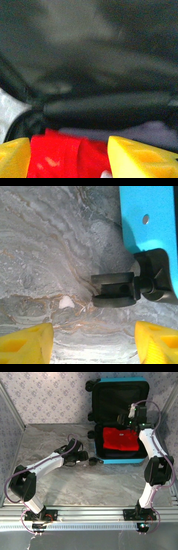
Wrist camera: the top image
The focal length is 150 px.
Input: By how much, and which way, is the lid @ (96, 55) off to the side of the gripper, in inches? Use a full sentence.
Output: The sideways correction needed to align the end effector with the lid @ (96, 55) is 1.6 inches to the right.
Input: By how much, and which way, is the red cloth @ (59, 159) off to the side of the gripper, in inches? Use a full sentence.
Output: The sideways correction needed to align the end effector with the red cloth @ (59, 159) is 0.5 inches to the left.
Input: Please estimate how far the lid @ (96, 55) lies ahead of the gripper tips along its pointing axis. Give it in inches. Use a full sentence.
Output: The forward offset of the lid @ (96, 55) from the gripper's fingertips along the gripper's axis is 5.5 inches.
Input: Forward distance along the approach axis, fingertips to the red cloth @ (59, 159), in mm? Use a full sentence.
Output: The approach-axis offset between the TCP and the red cloth @ (59, 159) is 86 millimeters.
